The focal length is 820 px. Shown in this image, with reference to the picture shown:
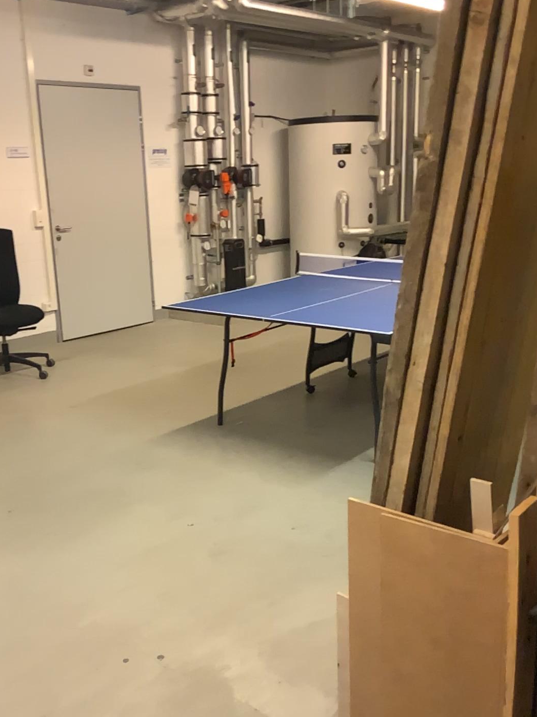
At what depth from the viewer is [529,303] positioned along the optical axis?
2005 millimetres

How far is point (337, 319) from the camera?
4.32 meters

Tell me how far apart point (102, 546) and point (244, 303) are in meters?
1.83

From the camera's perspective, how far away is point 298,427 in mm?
4821

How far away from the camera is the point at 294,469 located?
4.17 m

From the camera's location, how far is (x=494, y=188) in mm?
1826

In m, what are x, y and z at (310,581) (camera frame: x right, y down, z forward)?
(0.16, 0.84, 3.05)

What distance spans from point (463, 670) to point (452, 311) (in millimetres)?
837

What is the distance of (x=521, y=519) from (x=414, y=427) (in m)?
0.34

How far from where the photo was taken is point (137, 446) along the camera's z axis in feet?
14.9

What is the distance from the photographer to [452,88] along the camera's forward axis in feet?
5.78

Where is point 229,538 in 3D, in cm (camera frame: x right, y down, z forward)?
(-16, 76, 341)

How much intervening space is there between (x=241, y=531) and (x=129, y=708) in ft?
3.94

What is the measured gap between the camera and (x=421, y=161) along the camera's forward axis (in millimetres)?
1845

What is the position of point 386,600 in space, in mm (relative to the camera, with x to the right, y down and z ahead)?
(300, 610, 2052)

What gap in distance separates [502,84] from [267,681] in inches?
69.8

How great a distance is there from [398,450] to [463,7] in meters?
1.02

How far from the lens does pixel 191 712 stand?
7.59ft
